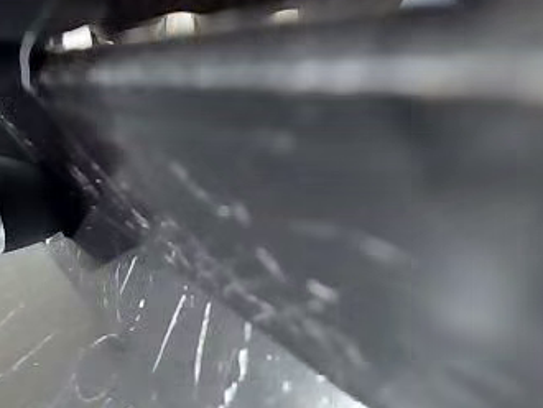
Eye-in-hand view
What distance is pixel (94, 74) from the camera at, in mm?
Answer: 83
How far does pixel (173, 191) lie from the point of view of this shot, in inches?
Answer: 3.9
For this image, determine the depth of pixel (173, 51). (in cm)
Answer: 7.1
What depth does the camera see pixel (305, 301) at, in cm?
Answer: 10.0
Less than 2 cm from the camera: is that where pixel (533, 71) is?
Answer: nope
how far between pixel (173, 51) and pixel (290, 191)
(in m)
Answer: 0.025
